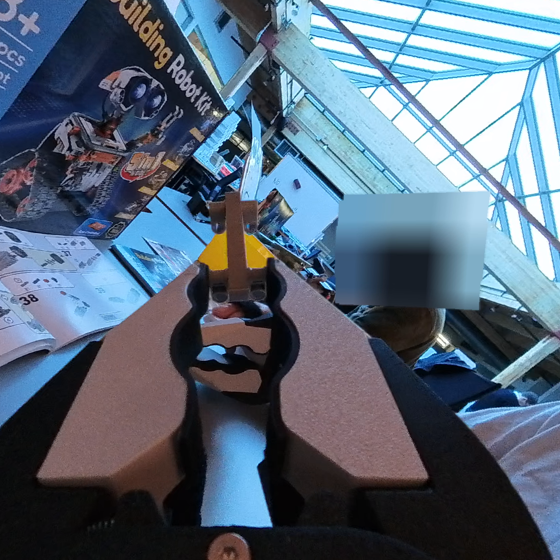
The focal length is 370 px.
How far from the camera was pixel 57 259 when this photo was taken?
328 mm

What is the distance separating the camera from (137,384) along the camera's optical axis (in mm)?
78

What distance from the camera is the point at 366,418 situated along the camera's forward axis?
2.94 inches

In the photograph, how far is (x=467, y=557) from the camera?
0.054m

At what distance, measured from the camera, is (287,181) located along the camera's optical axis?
14.077ft

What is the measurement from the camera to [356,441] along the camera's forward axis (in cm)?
7.0

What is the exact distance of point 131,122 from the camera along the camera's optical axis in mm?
321

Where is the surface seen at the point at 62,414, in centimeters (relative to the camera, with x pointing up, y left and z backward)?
(-2.8, 4.5, -6.9)

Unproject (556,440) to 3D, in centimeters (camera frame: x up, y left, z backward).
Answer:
(-16.3, -27.1, -39.3)

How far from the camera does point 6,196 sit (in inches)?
10.64

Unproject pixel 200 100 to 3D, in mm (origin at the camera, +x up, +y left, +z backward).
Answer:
(183, 85, -386)

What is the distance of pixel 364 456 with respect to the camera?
0.220ft
